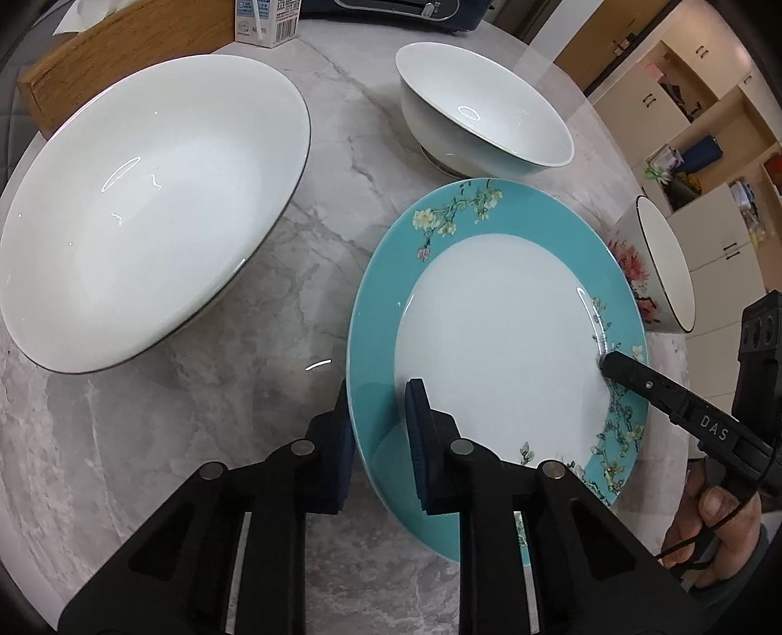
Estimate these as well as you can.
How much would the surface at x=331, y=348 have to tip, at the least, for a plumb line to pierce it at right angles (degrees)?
0
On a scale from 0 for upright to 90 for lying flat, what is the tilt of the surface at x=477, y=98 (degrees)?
38
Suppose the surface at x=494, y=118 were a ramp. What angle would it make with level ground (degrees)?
57
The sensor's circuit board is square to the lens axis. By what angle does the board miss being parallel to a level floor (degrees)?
22
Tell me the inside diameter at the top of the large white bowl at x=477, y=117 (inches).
4.2
